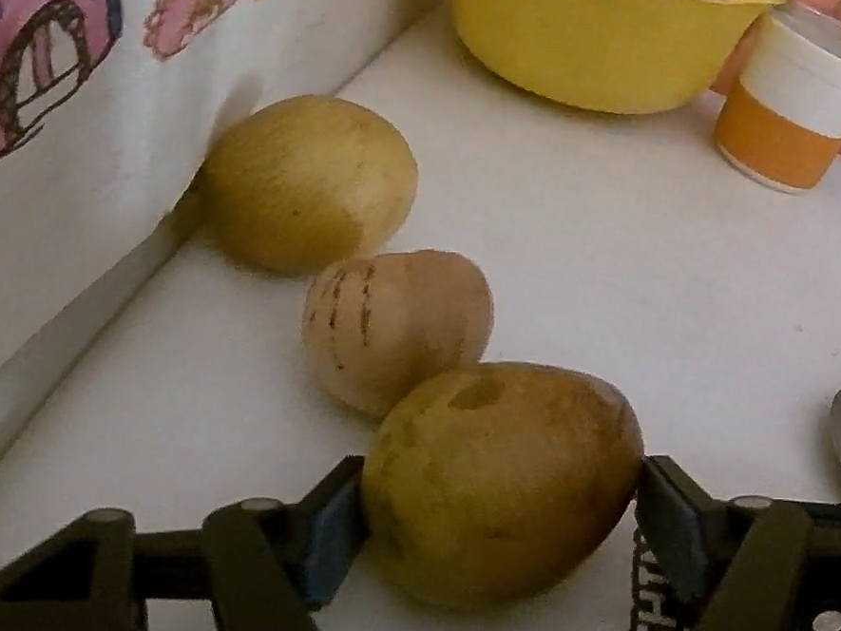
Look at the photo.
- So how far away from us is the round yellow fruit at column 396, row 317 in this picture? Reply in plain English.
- The round yellow fruit at column 396, row 317 sits 0.162 m from the camera.
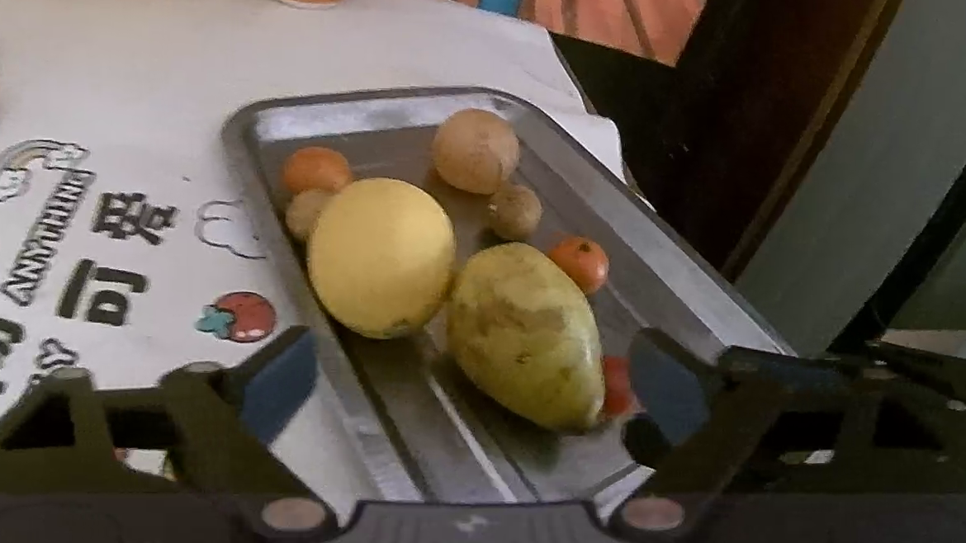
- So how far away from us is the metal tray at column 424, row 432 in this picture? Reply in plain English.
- The metal tray at column 424, row 432 sits 0.201 m from the camera.
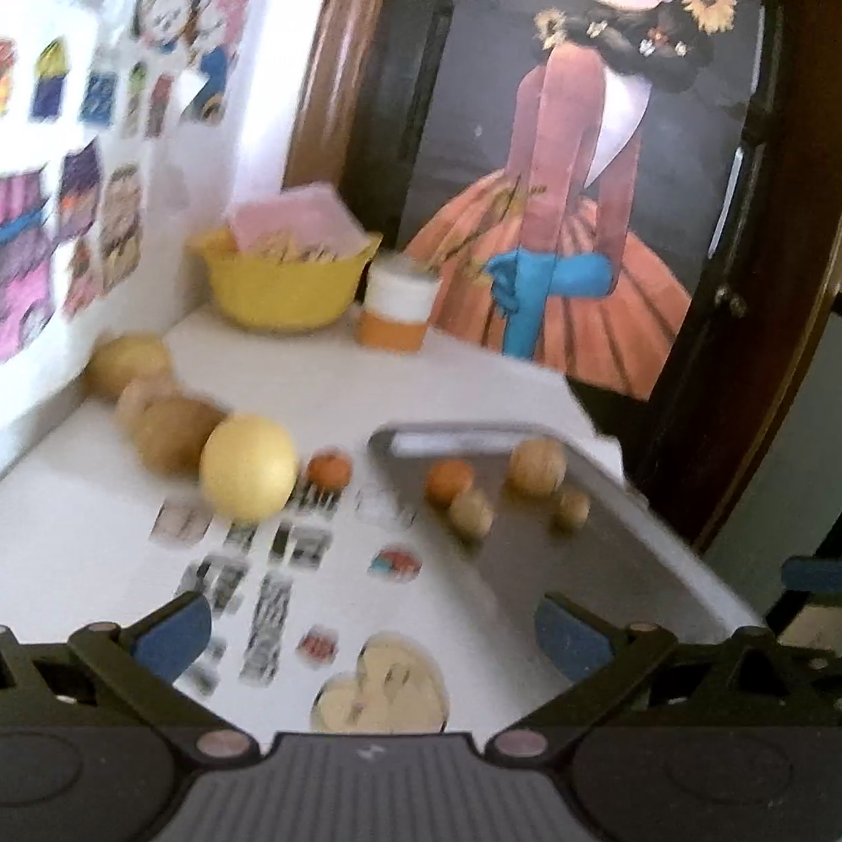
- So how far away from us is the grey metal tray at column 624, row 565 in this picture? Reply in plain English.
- The grey metal tray at column 624, row 565 sits 0.325 m from the camera.
